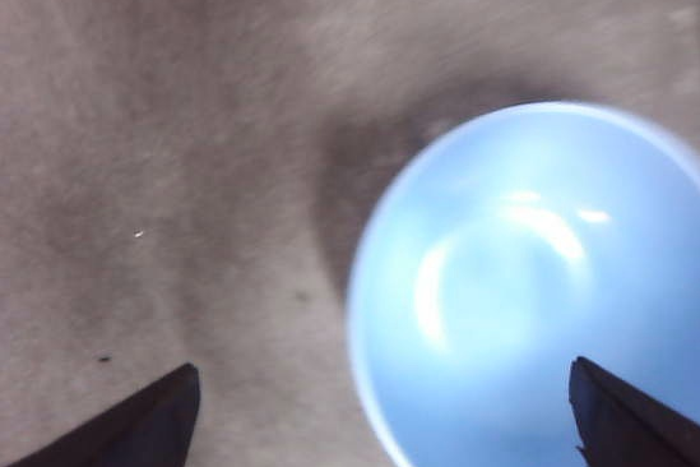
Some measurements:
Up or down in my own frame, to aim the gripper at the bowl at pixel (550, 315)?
Down
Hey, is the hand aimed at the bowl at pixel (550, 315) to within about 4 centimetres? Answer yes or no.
No
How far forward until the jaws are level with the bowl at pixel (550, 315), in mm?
99 millimetres
